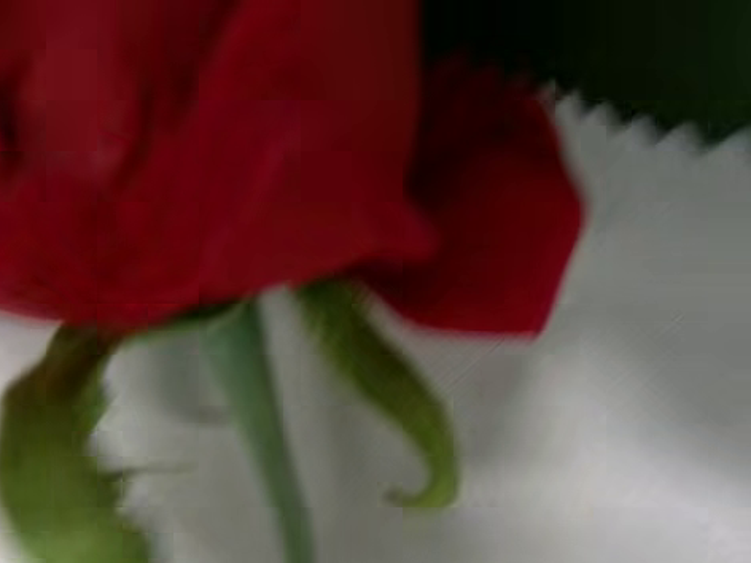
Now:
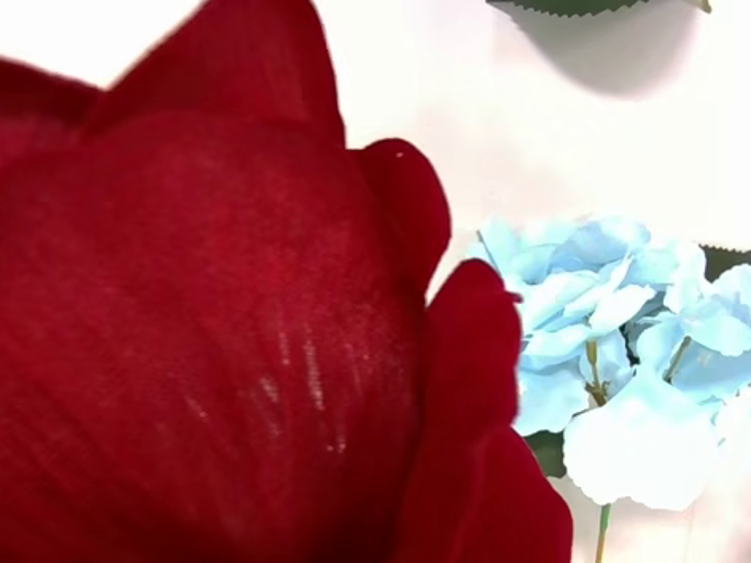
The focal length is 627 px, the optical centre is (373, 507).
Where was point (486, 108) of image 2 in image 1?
out of view
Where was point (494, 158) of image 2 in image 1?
out of view
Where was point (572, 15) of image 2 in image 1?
out of view
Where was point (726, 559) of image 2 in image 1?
out of view
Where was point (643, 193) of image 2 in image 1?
out of view
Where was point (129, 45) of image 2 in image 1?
out of view
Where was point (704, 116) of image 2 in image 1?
out of view
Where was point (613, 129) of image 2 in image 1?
out of view
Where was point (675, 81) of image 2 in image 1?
out of view
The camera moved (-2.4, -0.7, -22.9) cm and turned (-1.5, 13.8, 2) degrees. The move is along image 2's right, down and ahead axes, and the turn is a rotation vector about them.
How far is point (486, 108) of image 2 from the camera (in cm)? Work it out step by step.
In image 1: out of view, so can't triangulate
Estimated depth ≈ 28.2 cm
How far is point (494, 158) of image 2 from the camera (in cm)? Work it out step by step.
In image 1: out of view, so can't triangulate
Estimated depth ≈ 28.8 cm
